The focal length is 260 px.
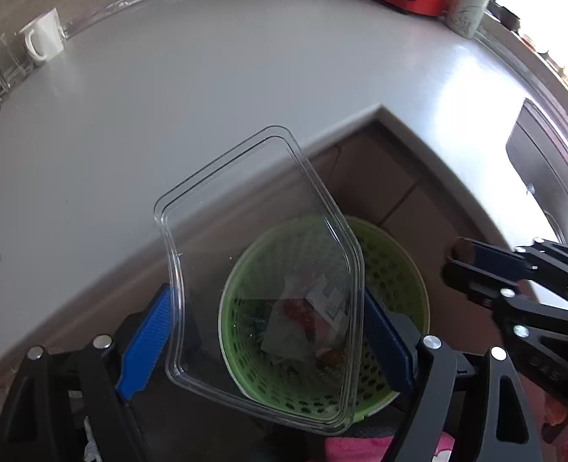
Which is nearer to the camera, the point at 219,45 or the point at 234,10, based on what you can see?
the point at 219,45

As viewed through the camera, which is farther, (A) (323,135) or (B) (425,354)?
(A) (323,135)

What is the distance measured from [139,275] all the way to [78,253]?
4.9 cm

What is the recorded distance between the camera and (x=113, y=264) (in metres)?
0.139

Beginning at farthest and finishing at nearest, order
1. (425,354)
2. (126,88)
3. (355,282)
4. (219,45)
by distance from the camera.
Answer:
(219,45)
(126,88)
(355,282)
(425,354)

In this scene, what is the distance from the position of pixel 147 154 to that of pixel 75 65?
0.939 ft

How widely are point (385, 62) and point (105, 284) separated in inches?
13.95

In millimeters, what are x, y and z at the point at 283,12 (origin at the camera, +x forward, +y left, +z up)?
(292, -6, 330)

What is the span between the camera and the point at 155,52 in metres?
0.233

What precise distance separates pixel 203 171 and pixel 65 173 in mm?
135

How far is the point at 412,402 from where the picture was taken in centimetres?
5.2

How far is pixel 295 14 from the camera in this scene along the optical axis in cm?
29.1

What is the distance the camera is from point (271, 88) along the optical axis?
0.207 meters

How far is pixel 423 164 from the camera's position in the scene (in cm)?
22.7

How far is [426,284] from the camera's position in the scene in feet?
1.043

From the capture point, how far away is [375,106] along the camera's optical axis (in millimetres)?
210

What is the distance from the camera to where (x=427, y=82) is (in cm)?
24.2

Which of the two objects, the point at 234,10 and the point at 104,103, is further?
the point at 234,10

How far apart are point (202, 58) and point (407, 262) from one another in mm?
353

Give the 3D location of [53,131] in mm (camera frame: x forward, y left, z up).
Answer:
(179, 242, 104)

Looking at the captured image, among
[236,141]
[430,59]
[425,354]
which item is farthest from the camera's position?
[430,59]

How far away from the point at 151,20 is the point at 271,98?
319 mm

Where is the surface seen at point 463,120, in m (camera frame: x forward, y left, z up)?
(0.223, -0.206, 0.121)
